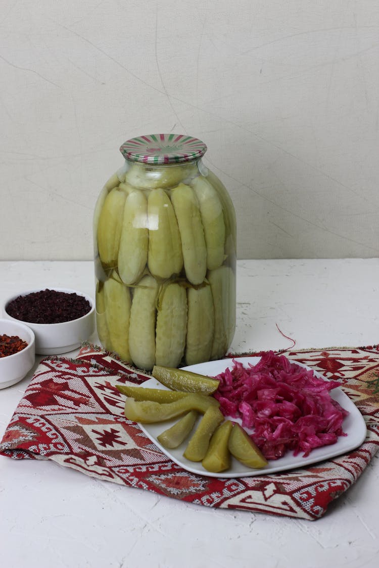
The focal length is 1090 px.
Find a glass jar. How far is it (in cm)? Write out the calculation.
Location: (165, 257)
Opposite edges: (162, 134), (169, 366)
Span in the image = √((169 − 162)² + (366 − 134)²) = 232 px
True span ≈ 24.9 cm
Depth = focal length × true span / span in the image = 1090 × 24.9 / 232 = 117.0 cm
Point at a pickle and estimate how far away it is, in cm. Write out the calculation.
Location: (168, 409)
Opposite edges: (126, 413), (218, 402)
Span in the image = √((218 − 126)² + (413 − 402)²) = 93 px
True span ≈ 9.3 cm
Depth = focal length × true span / span in the image = 1090 × 9.3 / 93 = 109.0 cm
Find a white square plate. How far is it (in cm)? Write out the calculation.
Location: (274, 466)
Opposite edges: (139, 425), (364, 436)
Span in the image = √((364 − 139)² + (436 − 425)²) = 225 px
True span ≈ 21.8 cm
Depth = focal length × true span / span in the image = 1090 × 21.8 / 225 = 105.6 cm
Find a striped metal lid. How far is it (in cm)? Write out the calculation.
Location: (163, 149)
Opposite edges: (120, 149), (206, 148)
Span in the image = √((206 − 120)² + (149 − 148)²) = 86 px
True span ≈ 9.3 cm
Depth = focal length × true span / span in the image = 1090 × 9.3 / 86 = 117.9 cm
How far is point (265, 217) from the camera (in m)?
1.530
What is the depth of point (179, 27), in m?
1.413
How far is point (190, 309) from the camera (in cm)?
118.1
